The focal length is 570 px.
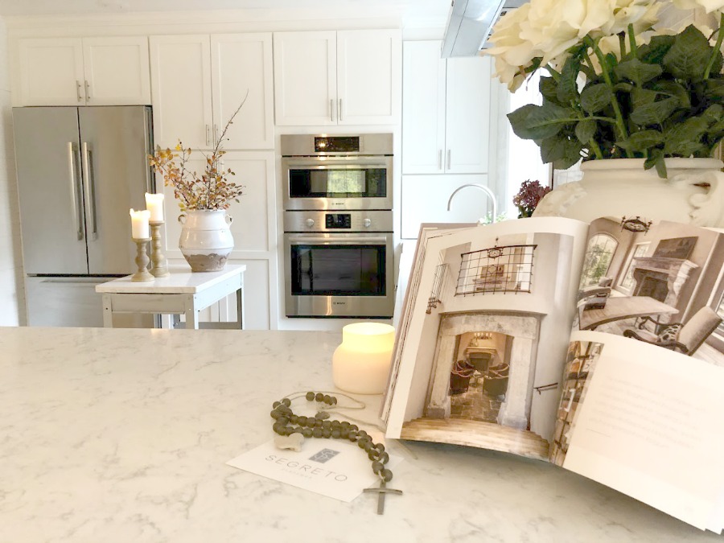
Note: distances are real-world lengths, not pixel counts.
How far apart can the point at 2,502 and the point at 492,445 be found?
39 centimetres

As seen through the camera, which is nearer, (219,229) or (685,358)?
(685,358)

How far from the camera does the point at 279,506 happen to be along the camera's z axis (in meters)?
0.45

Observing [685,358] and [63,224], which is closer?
[685,358]

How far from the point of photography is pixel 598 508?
0.44m

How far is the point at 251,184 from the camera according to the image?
360cm

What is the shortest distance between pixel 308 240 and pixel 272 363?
277 centimetres

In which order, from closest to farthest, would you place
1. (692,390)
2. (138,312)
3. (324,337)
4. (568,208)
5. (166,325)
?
1. (692,390)
2. (568,208)
3. (324,337)
4. (138,312)
5. (166,325)

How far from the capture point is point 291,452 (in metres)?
0.54

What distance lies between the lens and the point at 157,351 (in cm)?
91

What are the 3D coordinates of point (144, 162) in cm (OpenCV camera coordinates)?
(-132, -66, 348)

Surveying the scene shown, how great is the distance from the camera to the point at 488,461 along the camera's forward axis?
0.52 m

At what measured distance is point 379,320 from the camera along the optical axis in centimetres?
364

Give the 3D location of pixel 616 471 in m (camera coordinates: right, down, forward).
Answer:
(0.18, 0.14, 0.40)

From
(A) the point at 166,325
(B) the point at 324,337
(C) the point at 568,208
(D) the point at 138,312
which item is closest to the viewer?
(C) the point at 568,208

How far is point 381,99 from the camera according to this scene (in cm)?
350

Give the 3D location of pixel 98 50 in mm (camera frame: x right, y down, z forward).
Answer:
(-1646, -1382, 3576)

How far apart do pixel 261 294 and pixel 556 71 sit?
3243 mm

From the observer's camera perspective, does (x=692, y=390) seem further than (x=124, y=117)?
No

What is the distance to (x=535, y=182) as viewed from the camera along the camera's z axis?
1967 mm

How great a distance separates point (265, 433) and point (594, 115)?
0.46 meters

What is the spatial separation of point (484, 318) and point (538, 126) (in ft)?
0.65

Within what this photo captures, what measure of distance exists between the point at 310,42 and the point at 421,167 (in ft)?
3.39
